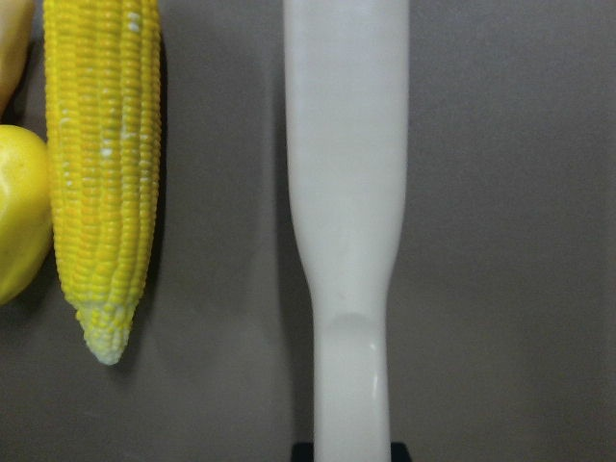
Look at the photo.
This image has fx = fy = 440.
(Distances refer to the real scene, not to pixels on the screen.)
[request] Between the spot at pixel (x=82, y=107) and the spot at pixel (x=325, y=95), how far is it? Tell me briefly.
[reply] That's roughly 11.5 cm.
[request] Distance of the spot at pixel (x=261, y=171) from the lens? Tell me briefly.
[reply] I'd estimate 22.8 cm.
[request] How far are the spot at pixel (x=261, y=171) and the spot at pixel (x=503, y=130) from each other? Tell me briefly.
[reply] Close to 11.9 cm.
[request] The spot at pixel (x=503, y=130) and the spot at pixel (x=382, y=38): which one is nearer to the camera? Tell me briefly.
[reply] The spot at pixel (x=382, y=38) is closer to the camera.
